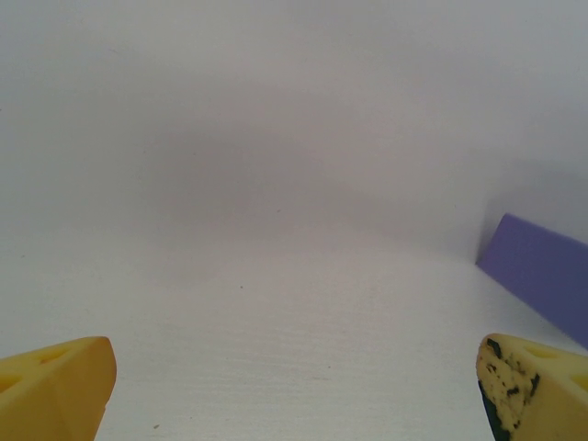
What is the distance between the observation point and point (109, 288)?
0.598 ft

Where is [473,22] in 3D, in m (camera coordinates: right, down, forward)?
(0.142, -0.153, 0.276)

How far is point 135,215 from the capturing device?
0.191 meters

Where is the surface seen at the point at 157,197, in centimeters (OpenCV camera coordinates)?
(-7.3, -1.2, 19.6)

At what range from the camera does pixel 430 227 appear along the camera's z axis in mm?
236

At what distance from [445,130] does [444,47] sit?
6.7 cm

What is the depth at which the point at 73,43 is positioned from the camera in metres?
0.198

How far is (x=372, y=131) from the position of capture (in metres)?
0.237

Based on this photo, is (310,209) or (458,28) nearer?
(310,209)

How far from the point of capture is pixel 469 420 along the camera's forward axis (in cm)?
22.0

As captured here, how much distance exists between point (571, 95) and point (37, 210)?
0.385 m

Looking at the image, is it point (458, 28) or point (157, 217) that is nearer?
point (157, 217)

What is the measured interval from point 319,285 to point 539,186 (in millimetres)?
189

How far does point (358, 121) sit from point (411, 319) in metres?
0.130

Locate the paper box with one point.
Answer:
(542, 271)

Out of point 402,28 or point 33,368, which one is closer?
point 33,368

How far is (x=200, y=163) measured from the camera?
205mm

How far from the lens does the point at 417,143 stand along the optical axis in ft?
0.801
